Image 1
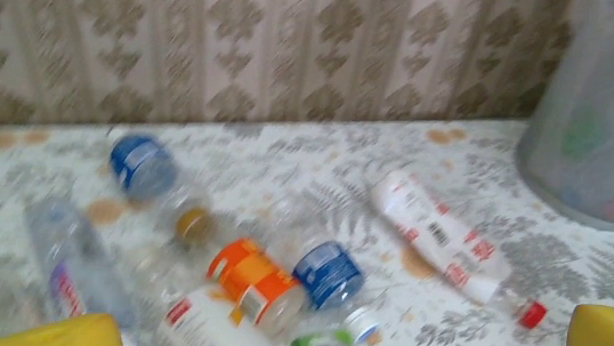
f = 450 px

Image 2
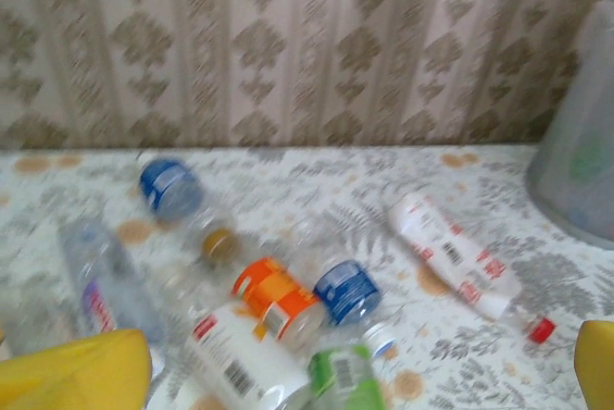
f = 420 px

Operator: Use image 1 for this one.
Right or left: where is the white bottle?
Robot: right
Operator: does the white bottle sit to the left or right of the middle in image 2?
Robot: right
